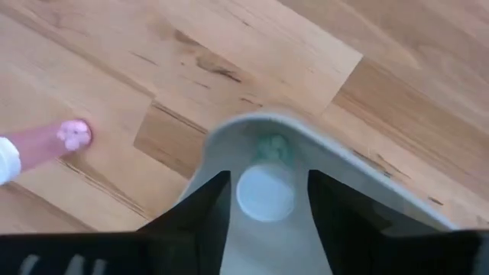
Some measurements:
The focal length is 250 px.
Question: Would taping a card over the right half of the image leave the white cap seen at (11, 165) mostly uncovered?
Answer: yes

Question: If the camera panned left, would the white cap seen at (11, 165)'s distance from the centre of the view grow?
Answer: no

